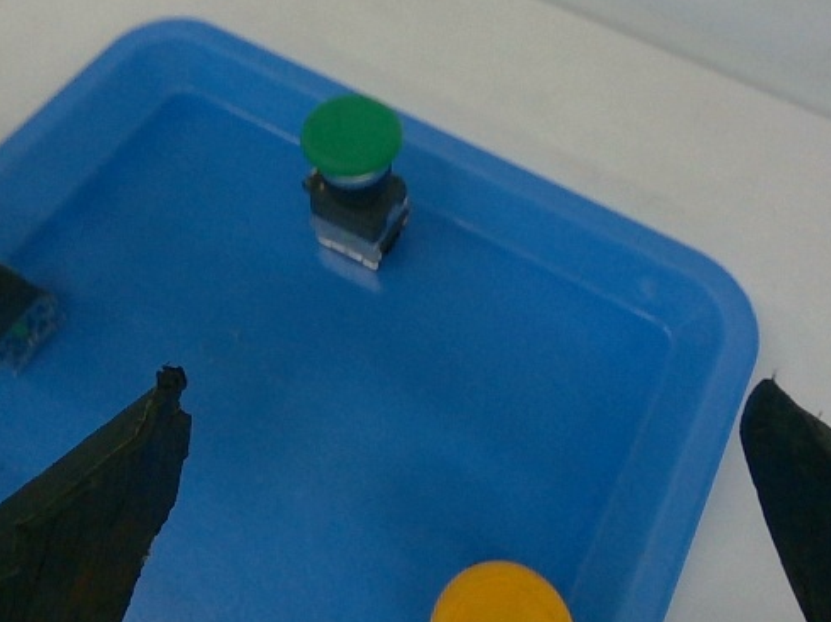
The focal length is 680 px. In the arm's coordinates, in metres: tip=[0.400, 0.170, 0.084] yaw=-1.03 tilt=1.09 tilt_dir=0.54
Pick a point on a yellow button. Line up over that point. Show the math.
Yellow button: at (499, 602)
Where the gripper would land: (431, 574)
Gap right in the image ≈ 0.015 m
Gap up in the image ≈ -0.015 m
Image right, in the arm's axes = (cos(yaw), sin(yaw)) = (cos(-1.03), sin(-1.03)) = (0.515, -0.857)
Image up, in the arm's axes = (-sin(yaw), cos(yaw)) = (0.857, 0.515)
Move = gap right * image right + gap up * image up = 0.015 * (0.515, -0.857) + (-0.015) * (0.857, 0.515) = (-0.005, -0.021) m
Goal = tip + move = (0.400, 0.170) + (-0.005, -0.021) = (0.395, 0.149) m
Length of the move = sqrt((-0.005)^2 + (-0.021)^2) = 0.022 m
Already lined up (within 0.02 m)? 0.022 >= 0.02, so no
